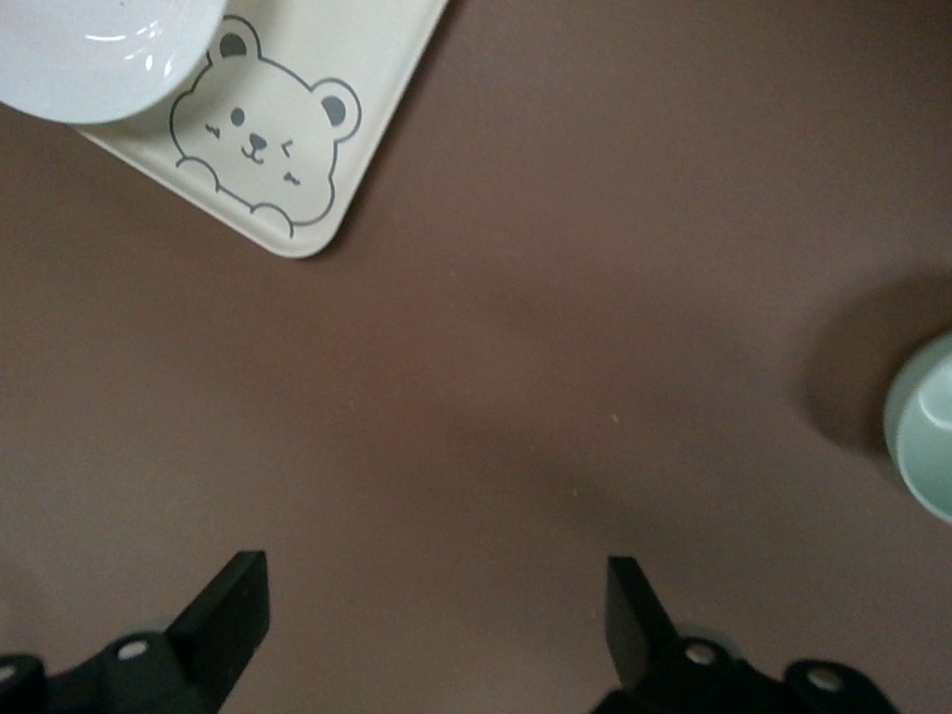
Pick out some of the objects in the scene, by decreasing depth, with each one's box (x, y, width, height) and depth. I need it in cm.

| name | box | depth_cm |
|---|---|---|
| white bowl | [0, 0, 226, 123] | 35.8 |
| white bear tray | [77, 0, 371, 257] | 35.2 |

